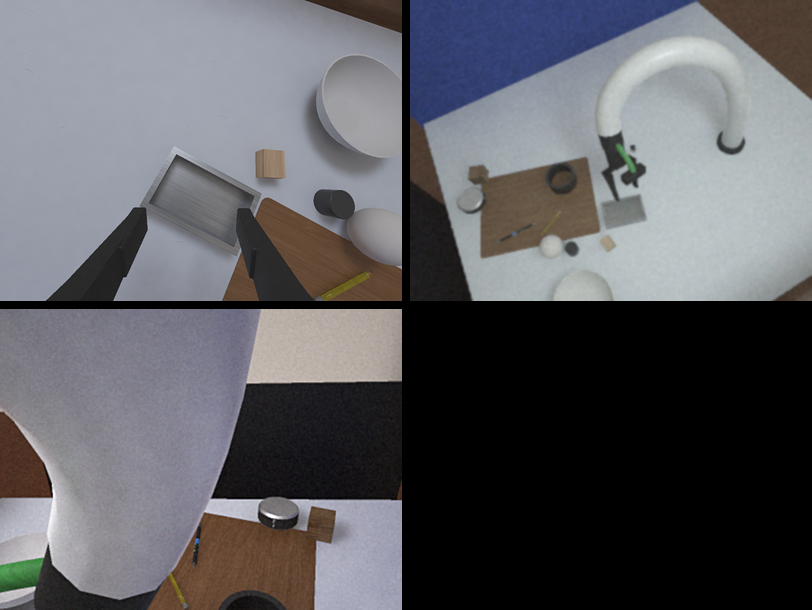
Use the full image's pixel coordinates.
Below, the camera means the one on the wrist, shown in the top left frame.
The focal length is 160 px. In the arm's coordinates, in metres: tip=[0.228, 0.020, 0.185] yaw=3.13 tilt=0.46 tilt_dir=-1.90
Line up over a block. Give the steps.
Block: at (270, 164)
Spot straight below the gripper: (183, 201)
Error right in the image ≈ 0.114 m
Error up in the image ≈ 0.050 m
Image right, in the arm's axes = (cos(yaw), sin(yaw)) = (cos(3.13), sin(3.13)) = (-1.000, 0.012)
Image up, in the arm's axes = (-sin(yaw), cos(yaw)) = (-0.012, -1.000)
Move = error right × image right + error up × image up = 0.114 × (-1.000, 0.012) + 0.050 × (-0.012, -1.000) = (-0.115, -0.049) m
Target = tip + move = (0.228, 0.020) + (-0.115, -0.049) = (0.113, -0.029) m
Distance to move = √((-0.115)² + (-0.049)²) = 0.125 m
Lined up before the move (within 0.02 m)? 0.125 ≥ 0.02, so no
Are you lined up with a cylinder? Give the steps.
Cylinder: at (334, 203)
Spot straight below the gripper: (183, 201)
Error right in the image ≈ 0.200 m
Error up in the image ≈ -0.001 m
Image right, in the arm's axes = (cos(yaw), sin(yaw)) = (cos(3.13), sin(3.13)) = (-1.000, 0.012)
Image up, in the arm's axes = (-sin(yaw), cos(yaw)) = (-0.012, -1.000)
Move = error right × image right + error up × image up = 0.200 × (-1.000, 0.012) + (-0.001) × (-0.012, -1.000) = (-0.200, 0.003) m
Target = tip + move = (0.228, 0.020) + (-0.200, 0.003) = (0.028, 0.023) m
Distance to move = √((-0.200)² + 0.003²) = 0.200 m
Lined up (within 0.02 m)? 0.200 ≥ 0.02, so no
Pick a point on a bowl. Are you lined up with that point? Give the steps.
Bowl: at (362, 105)
Spot straight below the gripper: (183, 201)
Error right in the image ≈ 0.308 m
Error up in the image ≈ 0.162 m
Image right, in the arm's axes = (cos(yaw), sin(yaw)) = (cos(3.13), sin(3.13)) = (-1.000, 0.012)
Image up, in the arm's axes = (-sin(yaw), cos(yaw)) = (-0.012, -1.000)
Move = error right × image right + error up × image up = 0.308 × (-1.000, 0.012) + 0.162 × (-0.012, -1.000) = (-0.310, -0.158) m
Target = tip + move = (0.228, 0.020) + (-0.310, -0.158) = (-0.082, -0.138) m
Distance to move = √((-0.310)² + (-0.158)²) = 0.348 m
Lined up (within 0.02 m)? 0.348 ≥ 0.02, so no
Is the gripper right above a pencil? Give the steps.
Pencil: at (343, 286)
Spot straight below the gripper: (183, 201)
Error right in the image ≈ 0.218 m
Error up in the image ≈ -0.110 m
Image right, in the arm's axes = (cos(yaw), sin(yaw)) = (cos(3.13), sin(3.13)) = (-1.000, 0.012)
Image up, in the arm's axes = (-sin(yaw), cos(yaw)) = (-0.012, -1.000)
Move = error right × image right + error up × image up = 0.218 × (-1.000, 0.012) + (-0.110) × (-0.012, -1.000) = (-0.217, 0.113) m
Target = tip + move = (0.228, 0.020) + (-0.217, 0.113) = (0.011, 0.133) m
Distance to move = √((-0.217)² + 0.113²) = 0.245 m
Lined up (within 0.02 m)? 0.245 ≥ 0.02, so no
